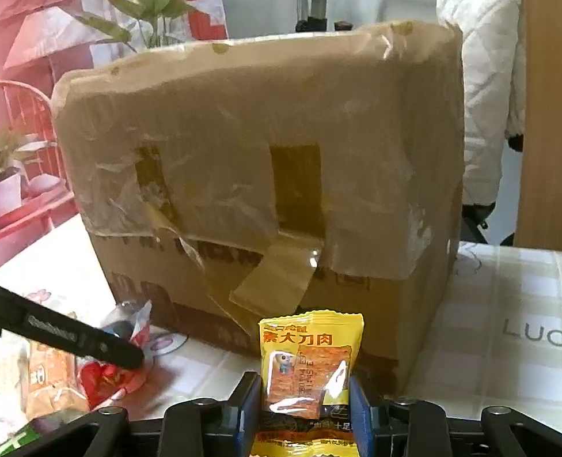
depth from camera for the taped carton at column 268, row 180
9.6 inches
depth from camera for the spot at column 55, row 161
40.0 inches
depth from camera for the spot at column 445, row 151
10.9 inches
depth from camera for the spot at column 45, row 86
37.0 inches
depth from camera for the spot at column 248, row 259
11.0 inches
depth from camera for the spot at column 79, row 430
3.0 inches
